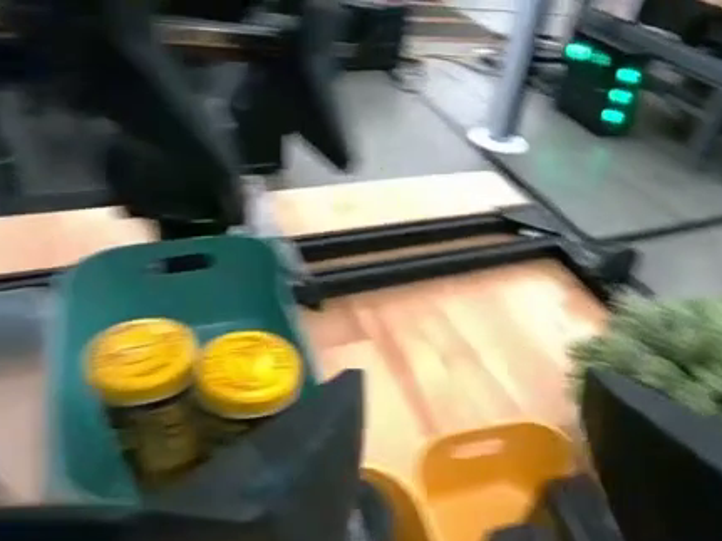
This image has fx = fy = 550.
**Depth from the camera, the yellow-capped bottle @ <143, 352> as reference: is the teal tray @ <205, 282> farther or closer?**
farther

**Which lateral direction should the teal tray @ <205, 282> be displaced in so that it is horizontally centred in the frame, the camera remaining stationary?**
right

